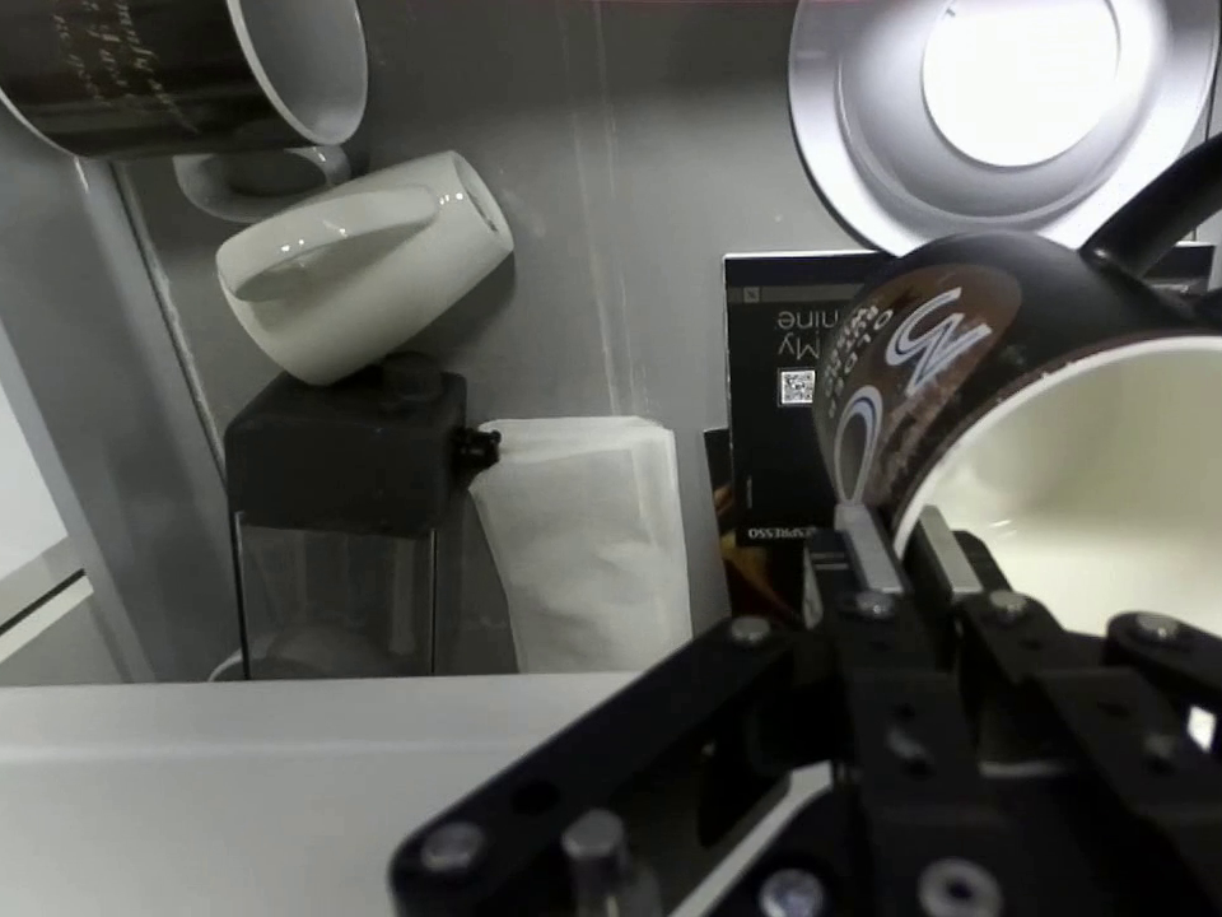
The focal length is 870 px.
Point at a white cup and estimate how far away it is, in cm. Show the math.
Location: (363, 273)
Edges: (244, 327), (496, 205)
Apparent size = sqrt((496 - 244)^2 + (327 - 205)^2) = 280 px
True size ≈ 11.2 cm
Depth = focal length * true size / apparent size = 870 * 11.2 / 280 = 34.8 cm
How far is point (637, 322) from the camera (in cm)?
40.8
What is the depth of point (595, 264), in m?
0.398
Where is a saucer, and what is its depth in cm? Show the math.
Location: (821, 89)
Edges: (793, 127), (1198, 127)
Apparent size = 1198 - 793 = 405 px
True size ≈ 16.2 cm
Depth = focal length * true size / apparent size = 870 * 16.2 / 405 = 34.8 cm
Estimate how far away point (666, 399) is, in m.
0.422
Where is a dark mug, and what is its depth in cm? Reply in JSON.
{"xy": [161, 64], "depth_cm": 29.6}
